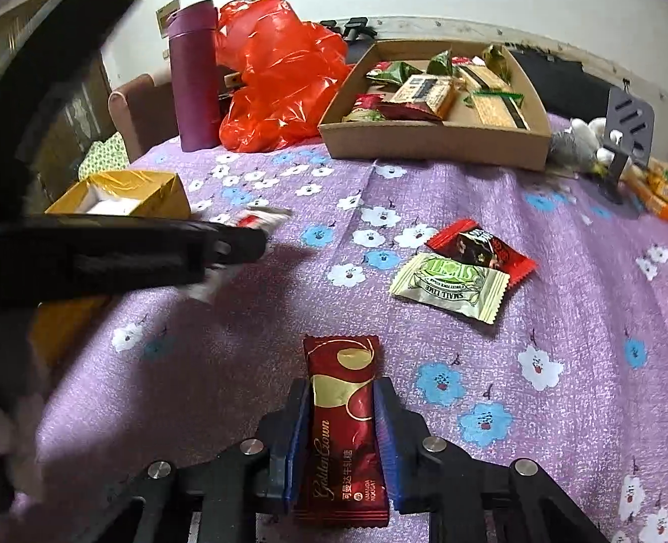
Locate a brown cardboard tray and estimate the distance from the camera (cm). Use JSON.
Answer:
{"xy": [432, 138], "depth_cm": 22.9}

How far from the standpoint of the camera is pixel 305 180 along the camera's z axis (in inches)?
10.24

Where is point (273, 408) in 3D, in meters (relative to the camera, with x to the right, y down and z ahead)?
(-0.027, 0.059, 0.123)

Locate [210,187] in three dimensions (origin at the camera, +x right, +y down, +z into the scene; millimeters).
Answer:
(-122, -86, 285)

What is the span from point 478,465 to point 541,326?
10.0cm

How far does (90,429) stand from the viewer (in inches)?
4.55

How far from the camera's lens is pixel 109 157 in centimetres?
144.0

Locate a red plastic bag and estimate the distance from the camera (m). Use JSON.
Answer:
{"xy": [276, 97], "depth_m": 0.320}

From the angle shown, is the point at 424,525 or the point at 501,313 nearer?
the point at 424,525

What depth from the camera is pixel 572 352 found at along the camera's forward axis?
0.390 ft

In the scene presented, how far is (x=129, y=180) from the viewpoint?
27.3 cm

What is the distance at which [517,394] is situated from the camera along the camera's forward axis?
11.1 cm

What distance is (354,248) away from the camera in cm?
19.1

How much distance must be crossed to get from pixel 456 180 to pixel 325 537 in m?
0.239

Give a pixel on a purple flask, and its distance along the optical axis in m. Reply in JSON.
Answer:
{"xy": [193, 77], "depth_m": 0.318}

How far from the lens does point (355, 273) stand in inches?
6.93

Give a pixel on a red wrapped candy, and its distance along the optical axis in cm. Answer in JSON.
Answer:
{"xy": [480, 251], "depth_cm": 15.7}

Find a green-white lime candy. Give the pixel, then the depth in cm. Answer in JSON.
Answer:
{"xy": [450, 286], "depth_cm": 14.1}

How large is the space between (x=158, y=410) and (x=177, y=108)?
0.391 m

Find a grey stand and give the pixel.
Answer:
(628,123)

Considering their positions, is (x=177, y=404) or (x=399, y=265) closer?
(x=177, y=404)

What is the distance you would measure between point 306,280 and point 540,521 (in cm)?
15.7

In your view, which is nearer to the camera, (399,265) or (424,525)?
(424,525)
